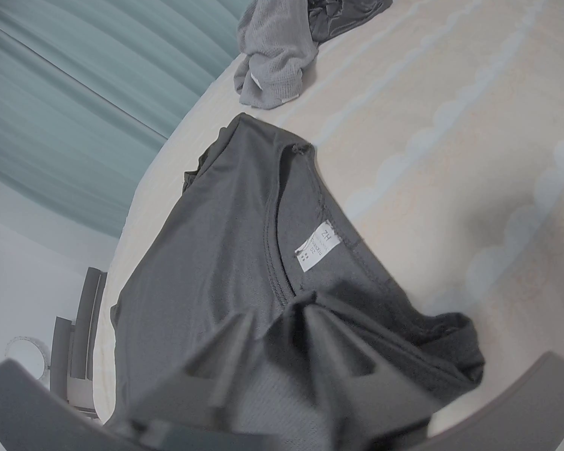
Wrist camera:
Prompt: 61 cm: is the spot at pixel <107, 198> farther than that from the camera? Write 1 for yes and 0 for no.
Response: 1

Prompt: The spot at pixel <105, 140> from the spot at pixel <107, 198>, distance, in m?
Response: ~0.680 m

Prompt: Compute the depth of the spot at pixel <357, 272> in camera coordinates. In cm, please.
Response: That's 10.4 cm.

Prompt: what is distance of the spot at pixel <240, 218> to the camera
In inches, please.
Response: Close to 7.1 in.

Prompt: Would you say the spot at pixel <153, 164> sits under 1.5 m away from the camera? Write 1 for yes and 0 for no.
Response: 1

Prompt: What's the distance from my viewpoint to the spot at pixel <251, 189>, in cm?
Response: The spot at pixel <251, 189> sits about 18.8 cm away.

